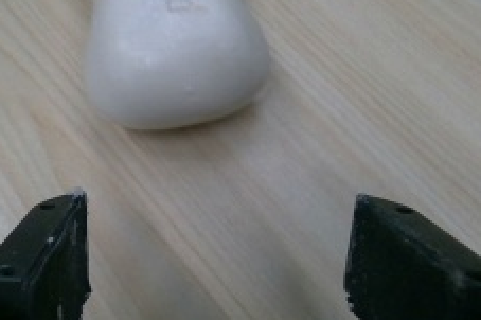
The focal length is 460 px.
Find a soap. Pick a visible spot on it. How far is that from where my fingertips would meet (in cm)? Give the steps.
Where the fingertips would meet: at (209, 217), depth: about 11.2 cm
Soap: at (174, 32), depth: about 11.5 cm
Forward = object depth - fingertip depth = 11.5 - 11.2 = 0.3 cm
Right of the fingertips: about -0.8 cm
Down from the fingertips: about -4.6 cm
Distance = sqrt(forward^2 + right^2 + down^2) = sqrt(0.3^2 + (-0.8)^2 + (-4.6)^2) = 4.7 cm
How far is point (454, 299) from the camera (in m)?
0.07
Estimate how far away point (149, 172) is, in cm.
13.8
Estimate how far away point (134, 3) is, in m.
0.12
